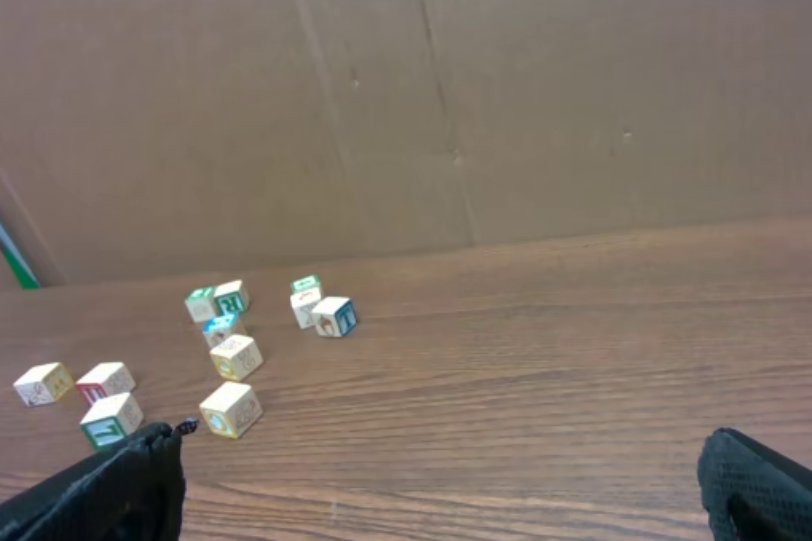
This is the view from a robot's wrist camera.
depth of the white-faced cube located at (112,418)
Answer in cm. Format: JSON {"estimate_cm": 42.1}
depth of the owl cube located at (232,409)
Answer in cm. Format: JSON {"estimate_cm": 40.1}
Say whether the arm needs to shift left or right to align with the white-faced cube located at (112,418). Format: JSON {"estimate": "left"}
